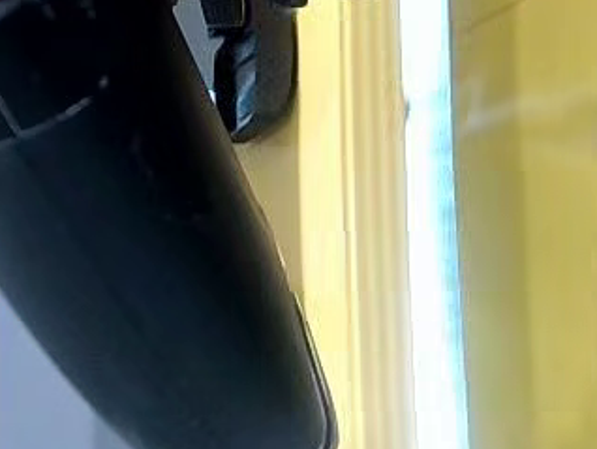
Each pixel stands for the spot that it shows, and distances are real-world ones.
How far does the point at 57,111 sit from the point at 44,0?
10 mm

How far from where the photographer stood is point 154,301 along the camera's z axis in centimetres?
6.5

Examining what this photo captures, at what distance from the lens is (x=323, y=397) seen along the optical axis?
9.9 centimetres

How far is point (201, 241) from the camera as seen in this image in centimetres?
6.5

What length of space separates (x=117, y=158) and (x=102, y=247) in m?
0.010

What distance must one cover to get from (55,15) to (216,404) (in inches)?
2.14

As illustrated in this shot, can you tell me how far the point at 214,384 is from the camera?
0.251 ft

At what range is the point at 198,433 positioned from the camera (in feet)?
0.268

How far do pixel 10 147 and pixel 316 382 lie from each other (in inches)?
2.45

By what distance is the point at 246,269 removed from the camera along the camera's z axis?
0.073m

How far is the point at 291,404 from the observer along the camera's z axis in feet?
0.288

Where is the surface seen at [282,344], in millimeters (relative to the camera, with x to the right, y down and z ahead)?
(-2, 17, 82)

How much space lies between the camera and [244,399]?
81 millimetres

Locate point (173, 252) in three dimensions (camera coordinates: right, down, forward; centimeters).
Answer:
(-1.4, 0.3, 6.3)

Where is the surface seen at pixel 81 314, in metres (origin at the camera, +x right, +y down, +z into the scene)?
(-0.025, 0.010, 0.064)

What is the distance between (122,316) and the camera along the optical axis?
0.065 meters
